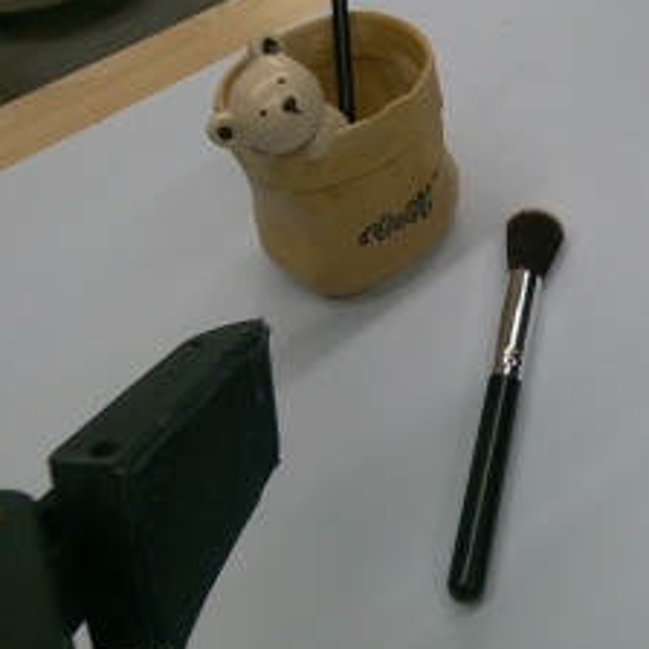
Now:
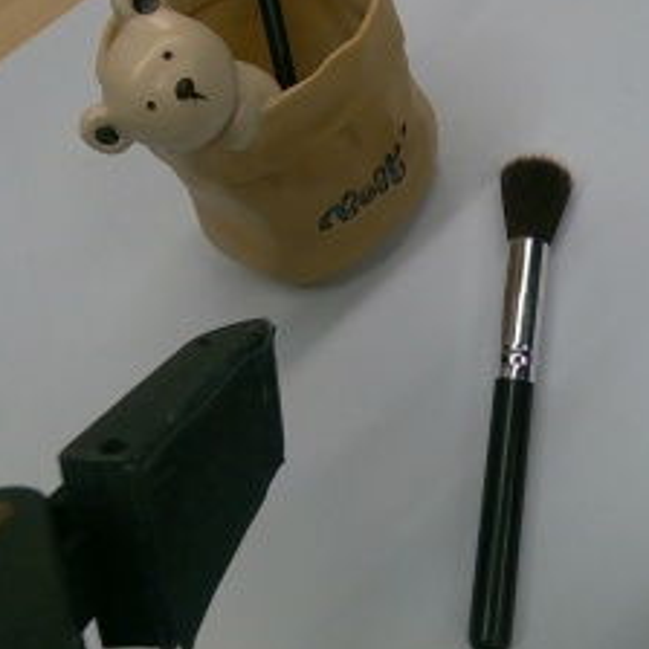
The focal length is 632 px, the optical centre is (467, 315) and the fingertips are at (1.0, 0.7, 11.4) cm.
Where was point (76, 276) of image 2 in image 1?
[145, 280]
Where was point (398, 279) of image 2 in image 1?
[414, 300]
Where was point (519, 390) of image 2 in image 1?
[509, 385]
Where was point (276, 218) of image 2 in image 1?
[327, 228]
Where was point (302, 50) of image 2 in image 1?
[362, 109]
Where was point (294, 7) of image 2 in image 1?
[360, 82]
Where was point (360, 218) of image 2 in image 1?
[391, 241]
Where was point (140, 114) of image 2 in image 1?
[254, 118]
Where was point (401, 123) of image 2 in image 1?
[433, 169]
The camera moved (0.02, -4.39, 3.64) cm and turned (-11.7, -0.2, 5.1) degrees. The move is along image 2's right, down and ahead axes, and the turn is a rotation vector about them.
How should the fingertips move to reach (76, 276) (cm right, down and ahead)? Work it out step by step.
Same point in image 1: (145, 280)
Lens distortion: small
With the camera's turn undone = (145, 280) rotated by (11.7, 0.2, -5.1) degrees = (131, 178)
Disparity in y = 178 - 276 = -98 px
Pixels from centre = 178 - 315 = -137 px
Depth = (focal length · move down - pixels from centre · move ahead) / disparity = (632 · (-4.39) - (-137) · 3.64) / (-98) = (-2774.48 - (-498.68)) / (-98) = -2275.8 / (-98) = 23.2 cm
Right of the camera ≈ -14.5 cm
Down from the camera ≈ -1.4 cm
From the fingertips = (right, down, depth) - fingertips = (-14.5, -1.4, 23.2) - (1.0, 0.7, 11.4) = (-15.5, -2.1, 11.8) cm
Is that point where the fingertips would close? no
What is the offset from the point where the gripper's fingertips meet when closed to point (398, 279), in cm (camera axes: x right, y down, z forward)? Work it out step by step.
Same point in image 1: (414, 300)
Lens distortion: small
With the camera's turn undone = (414, 300) rotated by (11.7, 0.2, -5.1) degrees = (408, 173)
Disparity in y = 173 - 279 = -106 px
Pixels from centre = 173 - 315 = -142 px
Depth = (focal length · move down - pixels from centre · move ahead) / disparity = (632 · (-4.39) - (-142) · 3.64) / (-106) = (-2774.48 - (-516.88)) / (-106) = -2257.6 / (-106) = 21.3 cm
Right of the camera = (x - centre x) · depth / focal length = (398 - 467) · 21.3 / 632 = -2.3 cm
Down from the camera = (y - centre y) · depth / focal length = (279 - 315) · 21.3 / 632 = -1.2 cm
From the fingertips = (right, down, depth) - fingertips = (-2.3, -1.2, 21.3) - (1.0, 0.7, 11.4) = (-3.3, -1.9, 9.9) cm
Is that point where the fingertips would close? no
